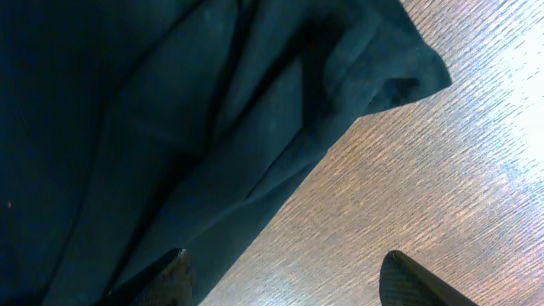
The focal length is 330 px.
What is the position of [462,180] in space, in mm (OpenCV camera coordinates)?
(105, 15, 174)

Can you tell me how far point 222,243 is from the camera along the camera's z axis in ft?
0.691

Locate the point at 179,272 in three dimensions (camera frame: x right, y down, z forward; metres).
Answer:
(-0.025, 0.033, 0.091)

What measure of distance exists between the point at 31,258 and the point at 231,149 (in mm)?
209

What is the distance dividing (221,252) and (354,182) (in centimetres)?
9.8

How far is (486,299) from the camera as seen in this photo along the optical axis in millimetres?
193

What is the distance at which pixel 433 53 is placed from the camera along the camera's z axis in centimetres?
13.4

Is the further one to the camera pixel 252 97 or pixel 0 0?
pixel 0 0

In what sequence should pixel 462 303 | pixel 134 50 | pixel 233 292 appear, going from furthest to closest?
1. pixel 233 292
2. pixel 134 50
3. pixel 462 303

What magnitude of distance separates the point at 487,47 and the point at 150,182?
0.659 ft

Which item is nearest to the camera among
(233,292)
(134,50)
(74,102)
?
(134,50)

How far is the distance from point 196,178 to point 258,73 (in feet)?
0.233

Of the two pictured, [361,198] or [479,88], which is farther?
[361,198]

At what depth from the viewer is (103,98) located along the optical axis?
19.9cm

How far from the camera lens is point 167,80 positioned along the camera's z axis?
0.595ft

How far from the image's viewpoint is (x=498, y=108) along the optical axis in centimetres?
15.8

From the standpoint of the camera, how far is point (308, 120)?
0.157 metres

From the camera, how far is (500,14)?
5.71 inches

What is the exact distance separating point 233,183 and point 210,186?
0.57 inches

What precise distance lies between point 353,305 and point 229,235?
0.096m

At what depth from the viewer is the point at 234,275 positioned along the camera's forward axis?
0.754 ft

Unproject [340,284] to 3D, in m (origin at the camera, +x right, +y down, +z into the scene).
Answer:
(0.045, 0.087, 0.213)

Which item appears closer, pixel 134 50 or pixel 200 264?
pixel 134 50
